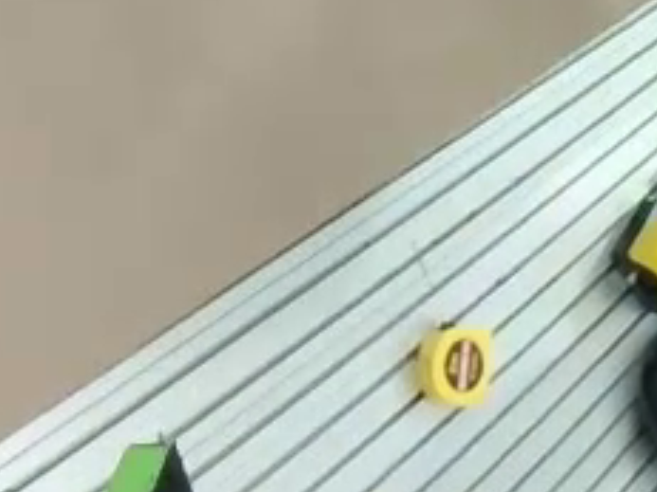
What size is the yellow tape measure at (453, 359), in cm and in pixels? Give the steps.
Real size ≈ 6.1 cm
Opposite edges: (453, 325), (453, 408)
Apparent size = 408 - 325 = 83 px
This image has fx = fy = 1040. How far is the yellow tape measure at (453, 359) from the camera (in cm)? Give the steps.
Depth = focal length × real size / apparent size = 1040 × 6.1 / 83 = 76.4 cm
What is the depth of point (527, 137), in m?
0.855
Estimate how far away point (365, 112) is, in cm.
56.5
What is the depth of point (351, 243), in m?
0.723
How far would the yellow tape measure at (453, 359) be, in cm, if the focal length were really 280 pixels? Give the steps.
Depth = focal length × real size / apparent size = 280 × 6.1 / 83 = 20.6 cm
